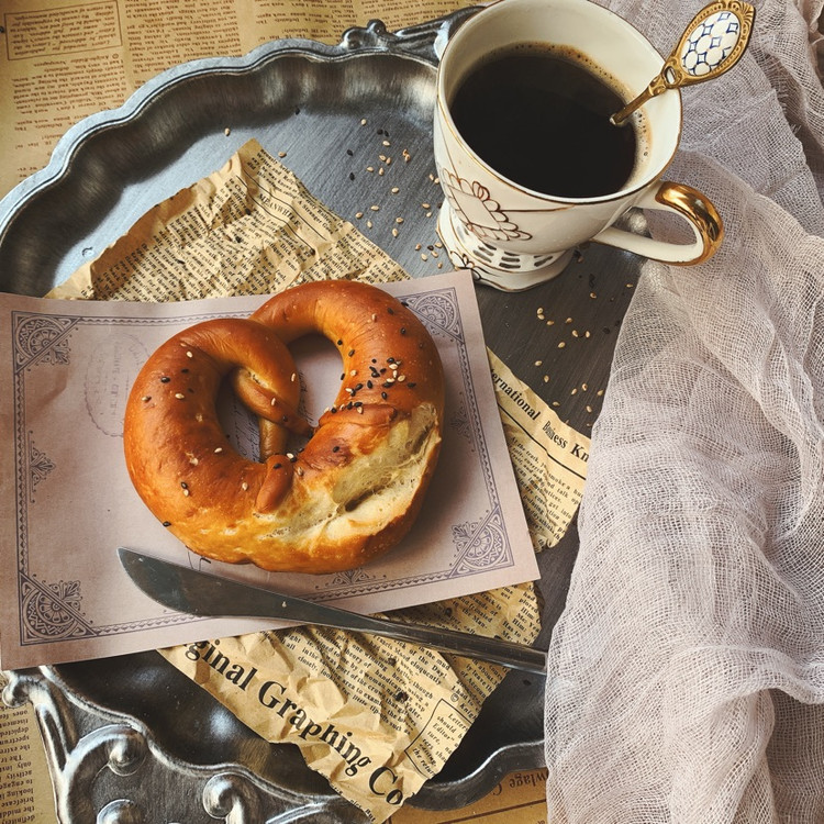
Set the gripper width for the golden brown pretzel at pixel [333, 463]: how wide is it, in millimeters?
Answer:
117 mm
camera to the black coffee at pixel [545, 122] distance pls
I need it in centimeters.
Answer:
Estimated at 42.3 cm.
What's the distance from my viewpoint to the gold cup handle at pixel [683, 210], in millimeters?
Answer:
The gold cup handle at pixel [683, 210] sits about 398 mm away.
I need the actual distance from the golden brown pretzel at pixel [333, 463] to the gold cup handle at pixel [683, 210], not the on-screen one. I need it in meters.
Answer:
Looks like 0.151 m.
